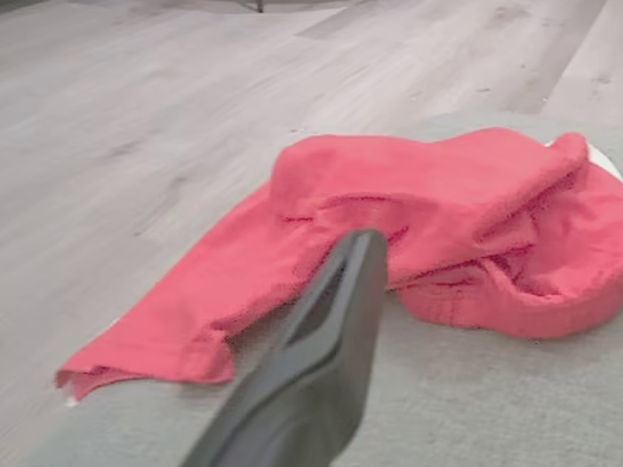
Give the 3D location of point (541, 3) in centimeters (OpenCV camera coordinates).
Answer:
(75.0, -77.6, 217.2)

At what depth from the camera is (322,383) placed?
0.083 meters

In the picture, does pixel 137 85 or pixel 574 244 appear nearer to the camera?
pixel 574 244

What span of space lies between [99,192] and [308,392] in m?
1.227

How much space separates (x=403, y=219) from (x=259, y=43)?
1.639 m

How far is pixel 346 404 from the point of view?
88mm

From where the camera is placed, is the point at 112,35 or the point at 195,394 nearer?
the point at 195,394

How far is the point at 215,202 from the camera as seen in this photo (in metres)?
1.201

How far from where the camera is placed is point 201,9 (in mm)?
2162

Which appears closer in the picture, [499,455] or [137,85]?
[499,455]

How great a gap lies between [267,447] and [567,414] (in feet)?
0.742

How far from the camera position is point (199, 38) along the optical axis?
1.928 meters

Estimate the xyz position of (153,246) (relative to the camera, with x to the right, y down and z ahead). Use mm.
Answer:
(-220, 16, 1115)

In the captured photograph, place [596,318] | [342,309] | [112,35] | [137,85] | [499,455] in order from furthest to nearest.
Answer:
1. [112,35]
2. [137,85]
3. [596,318]
4. [499,455]
5. [342,309]

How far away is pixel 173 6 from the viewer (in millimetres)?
2195

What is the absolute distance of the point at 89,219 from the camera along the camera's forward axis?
3.911 ft

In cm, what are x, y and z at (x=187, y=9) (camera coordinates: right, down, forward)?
(-35.3, -66.3, 216.5)

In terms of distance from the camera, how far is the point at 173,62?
1781mm

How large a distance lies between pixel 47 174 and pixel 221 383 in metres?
1.087

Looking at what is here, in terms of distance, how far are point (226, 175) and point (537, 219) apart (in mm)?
976

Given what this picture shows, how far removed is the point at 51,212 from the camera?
3.988ft

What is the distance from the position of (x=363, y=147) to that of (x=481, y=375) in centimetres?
15.4

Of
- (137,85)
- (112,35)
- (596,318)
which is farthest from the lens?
(112,35)
